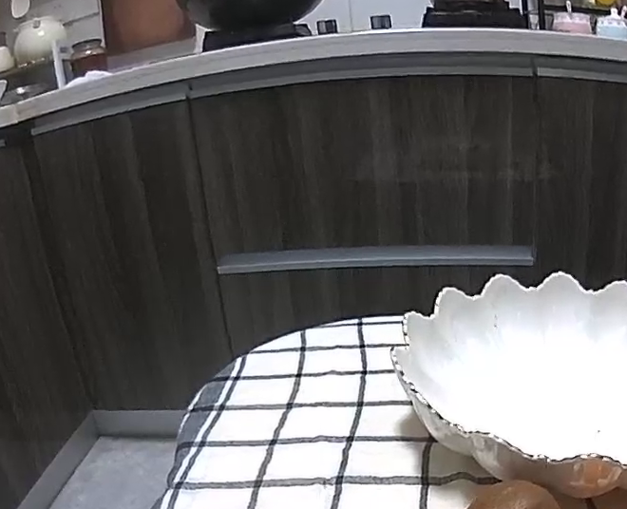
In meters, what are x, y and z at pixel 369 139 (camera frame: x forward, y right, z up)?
(0.996, 0.092, 0.202)

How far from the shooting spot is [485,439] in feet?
1.058

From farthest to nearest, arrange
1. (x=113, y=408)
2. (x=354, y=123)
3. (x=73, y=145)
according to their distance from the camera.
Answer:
(x=113, y=408) → (x=73, y=145) → (x=354, y=123)

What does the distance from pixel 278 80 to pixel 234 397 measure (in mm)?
637

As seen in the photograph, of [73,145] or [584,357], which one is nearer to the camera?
[584,357]

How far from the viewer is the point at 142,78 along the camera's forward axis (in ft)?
3.289

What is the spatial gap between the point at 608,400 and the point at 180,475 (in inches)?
14.20

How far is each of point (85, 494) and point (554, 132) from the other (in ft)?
3.842

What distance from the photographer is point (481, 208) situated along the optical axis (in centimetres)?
99.9

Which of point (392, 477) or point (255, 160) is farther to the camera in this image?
point (255, 160)

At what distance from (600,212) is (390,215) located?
376mm

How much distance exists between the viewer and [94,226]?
3.699 ft

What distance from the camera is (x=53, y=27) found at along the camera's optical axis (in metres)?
1.463

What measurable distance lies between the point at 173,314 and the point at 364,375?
0.714 meters

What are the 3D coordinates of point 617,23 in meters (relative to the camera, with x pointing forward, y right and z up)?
(1.083, 0.626, 0.548)

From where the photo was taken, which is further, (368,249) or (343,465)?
(368,249)

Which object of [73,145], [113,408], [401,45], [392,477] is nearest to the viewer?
[392,477]

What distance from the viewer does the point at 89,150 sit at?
3.532ft

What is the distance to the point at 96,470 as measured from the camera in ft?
3.939

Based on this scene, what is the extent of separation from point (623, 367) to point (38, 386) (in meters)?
1.077

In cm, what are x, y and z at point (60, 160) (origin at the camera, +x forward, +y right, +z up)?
(109.2, -49.8, 21.2)

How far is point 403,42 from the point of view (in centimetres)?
91.0

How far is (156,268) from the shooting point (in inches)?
44.84
